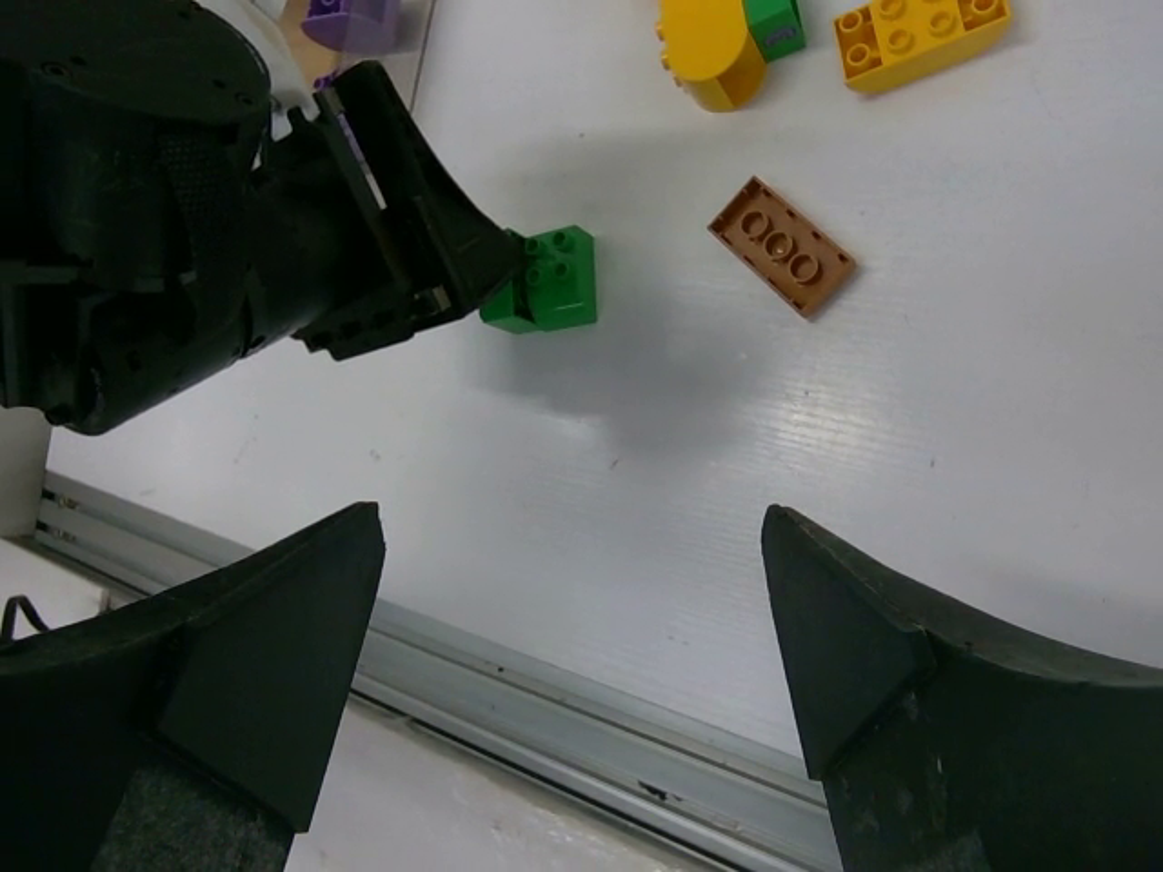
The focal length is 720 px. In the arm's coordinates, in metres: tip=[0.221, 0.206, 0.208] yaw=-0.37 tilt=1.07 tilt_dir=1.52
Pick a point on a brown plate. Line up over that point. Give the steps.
Brown plate: pixel (782, 246)
Where the gripper would land: (804, 520)
Error right in the picture ≈ -0.004 m
Error up in the picture ≈ 0.123 m
Picture right, in the arm's axes = (cos(yaw), sin(yaw)) = (cos(-0.37), sin(-0.37)) = (0.932, -0.362)
Picture up, in the arm's axes = (-sin(yaw), cos(yaw)) = (0.362, 0.932)
Move = error right × picture right + error up × picture up = -0.004 × (0.932, -0.362) + 0.123 × (0.362, 0.932) = (0.041, 0.116) m
Goal = tip + move = (0.221, 0.206) + (0.041, 0.116) = (0.262, 0.322) m
Distance to move = √(0.041² + 0.116²) = 0.123 m
Already lined up (within 0.02 m)? 0.123 ≥ 0.02, so no
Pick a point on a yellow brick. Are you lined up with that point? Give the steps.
Yellow brick: pixel (916, 40)
Where the gripper would land: (804, 520)
Error right in the picture ≈ 0.057 m
Error up in the picture ≈ 0.195 m
Picture right, in the arm's axes = (cos(yaw), sin(yaw)) = (cos(-0.37), sin(-0.37)) = (0.932, -0.362)
Picture up, in the arm's axes = (-sin(yaw), cos(yaw)) = (0.362, 0.932)
Move = error right × picture right + error up × picture up = 0.057 × (0.932, -0.362) + 0.195 × (0.362, 0.932) = (0.124, 0.161) m
Goal = tip + move = (0.221, 0.206) + (0.124, 0.161) = (0.345, 0.367) m
Distance to move = √(0.124² + 0.161²) = 0.203 m
Lined up (within 0.02 m)? 0.203 ≥ 0.02, so no
